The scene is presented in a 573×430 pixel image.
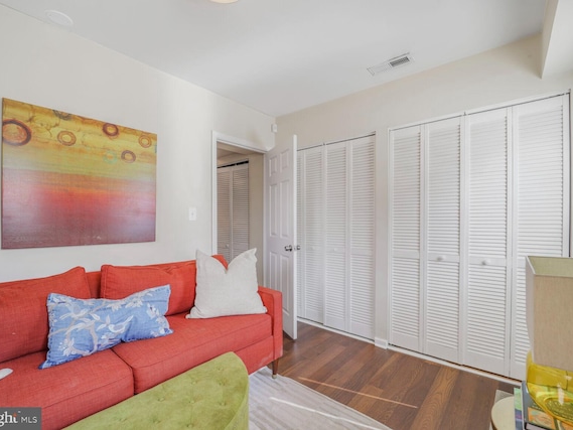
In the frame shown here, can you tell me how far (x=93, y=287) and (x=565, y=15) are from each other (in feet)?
9.95

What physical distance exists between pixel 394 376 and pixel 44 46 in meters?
3.38

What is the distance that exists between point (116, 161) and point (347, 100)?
7.30 ft

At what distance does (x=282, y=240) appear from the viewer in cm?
293

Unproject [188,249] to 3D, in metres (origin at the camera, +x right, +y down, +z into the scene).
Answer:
(-0.92, 0.32, 2.60)

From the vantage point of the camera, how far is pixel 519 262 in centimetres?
194

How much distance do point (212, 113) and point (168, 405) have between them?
250cm

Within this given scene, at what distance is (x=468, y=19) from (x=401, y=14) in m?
0.46

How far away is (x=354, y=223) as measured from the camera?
281 cm

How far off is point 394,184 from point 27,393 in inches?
105

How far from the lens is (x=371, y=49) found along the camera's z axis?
2.05 m

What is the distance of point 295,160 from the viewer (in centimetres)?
273

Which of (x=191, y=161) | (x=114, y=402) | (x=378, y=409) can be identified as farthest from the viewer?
(x=191, y=161)

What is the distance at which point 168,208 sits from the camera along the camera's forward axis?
247 cm

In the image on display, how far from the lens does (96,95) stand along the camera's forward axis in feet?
6.77

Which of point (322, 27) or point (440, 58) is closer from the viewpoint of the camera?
point (322, 27)

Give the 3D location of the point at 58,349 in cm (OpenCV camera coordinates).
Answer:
(-110, 65, 135)

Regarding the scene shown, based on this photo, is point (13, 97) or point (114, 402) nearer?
point (114, 402)

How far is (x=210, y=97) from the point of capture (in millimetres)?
2793

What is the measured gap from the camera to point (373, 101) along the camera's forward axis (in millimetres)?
2652

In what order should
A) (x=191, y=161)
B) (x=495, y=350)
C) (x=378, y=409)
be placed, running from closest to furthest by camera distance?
(x=378, y=409) → (x=495, y=350) → (x=191, y=161)

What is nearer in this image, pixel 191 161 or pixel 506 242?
pixel 506 242

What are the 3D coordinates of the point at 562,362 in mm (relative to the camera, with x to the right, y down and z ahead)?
(735, 391, 703)
